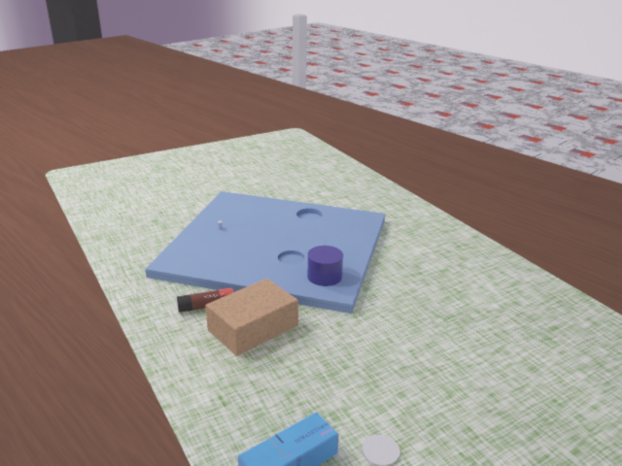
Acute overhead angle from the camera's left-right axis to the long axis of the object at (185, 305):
17°
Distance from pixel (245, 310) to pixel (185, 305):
66 millimetres
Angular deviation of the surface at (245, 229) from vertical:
90°
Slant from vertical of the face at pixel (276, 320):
0°
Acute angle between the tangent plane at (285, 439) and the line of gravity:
90°
